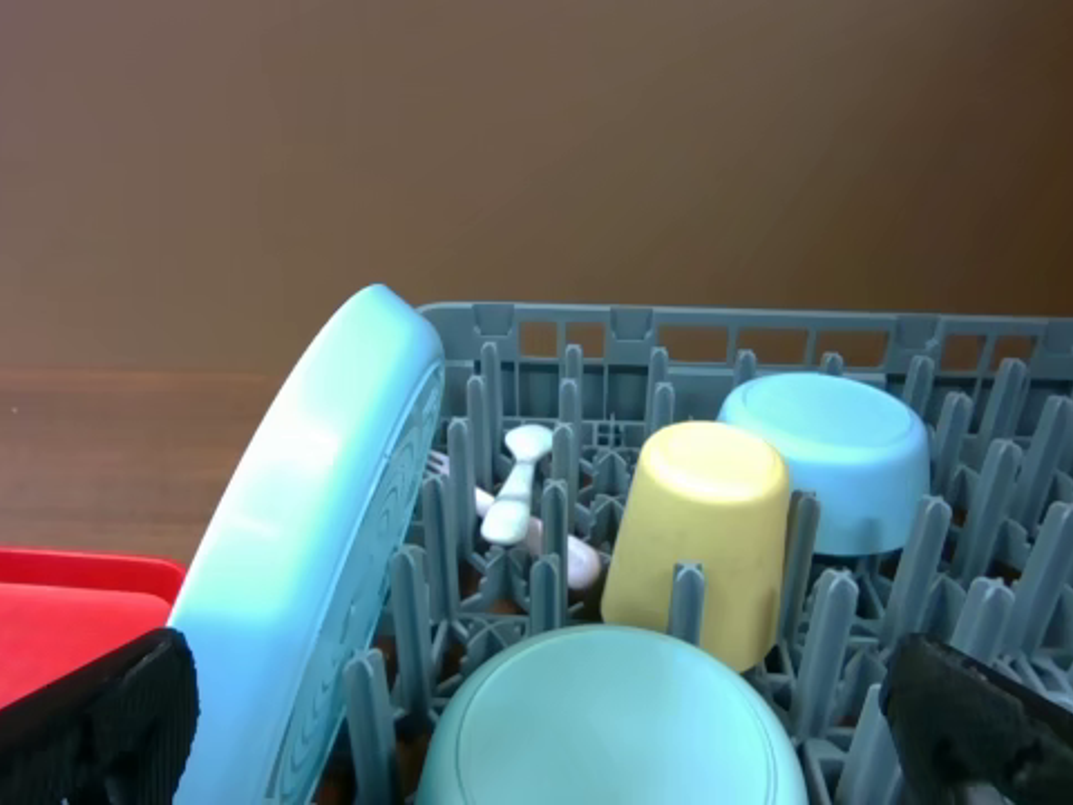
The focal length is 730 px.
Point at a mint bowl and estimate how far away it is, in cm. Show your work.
Location: (604, 716)
Opposite edges: (441, 715), (774, 715)
Size in the image = 774 - 441 = 333 px
True size ~ 9.0 cm
Distance from the camera = focal length * true size / size in the image = 730 * 9.0 / 333 = 19.7 cm
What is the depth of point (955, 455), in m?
0.427
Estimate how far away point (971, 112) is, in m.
0.527
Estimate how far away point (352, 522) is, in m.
0.139
